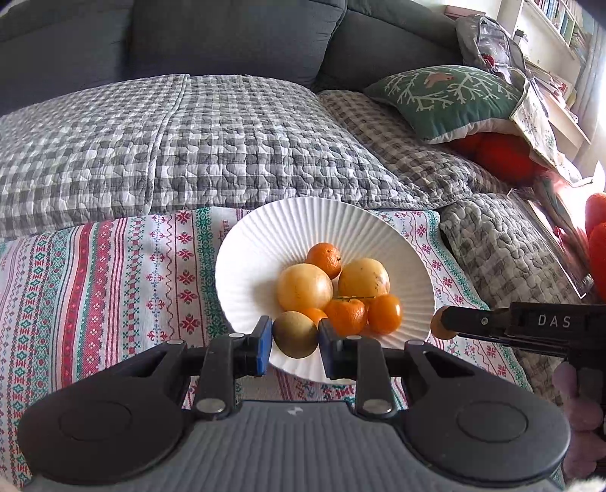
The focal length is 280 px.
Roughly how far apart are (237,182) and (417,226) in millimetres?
244

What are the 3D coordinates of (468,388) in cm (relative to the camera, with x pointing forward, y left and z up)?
(6.0, -4.8, -3.5)

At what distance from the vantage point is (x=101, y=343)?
19.9 cm

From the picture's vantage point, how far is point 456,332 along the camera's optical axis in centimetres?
15.0

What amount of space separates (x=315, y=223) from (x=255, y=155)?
12.2 cm

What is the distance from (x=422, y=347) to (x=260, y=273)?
0.622 ft

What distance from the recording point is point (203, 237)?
29.9 cm

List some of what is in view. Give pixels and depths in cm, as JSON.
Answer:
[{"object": "white ribbed bowl", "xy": [265, 235], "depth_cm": 28.6}, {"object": "green cushion", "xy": [447, 98], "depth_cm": 41.1}, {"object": "brown-green round fruit", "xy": [295, 334], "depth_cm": 14.5}]

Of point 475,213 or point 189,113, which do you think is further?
point 189,113

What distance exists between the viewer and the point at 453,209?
14.78 inches

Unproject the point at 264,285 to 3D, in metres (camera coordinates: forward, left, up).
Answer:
(0.259, 0.028, -0.024)

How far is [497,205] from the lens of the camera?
371mm

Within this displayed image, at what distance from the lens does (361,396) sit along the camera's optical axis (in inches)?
2.58

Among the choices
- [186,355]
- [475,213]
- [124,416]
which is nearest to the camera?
[124,416]

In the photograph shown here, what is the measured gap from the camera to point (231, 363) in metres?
0.085

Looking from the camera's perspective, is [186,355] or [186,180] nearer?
[186,355]

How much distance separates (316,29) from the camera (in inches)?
22.74

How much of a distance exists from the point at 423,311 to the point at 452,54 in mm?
949
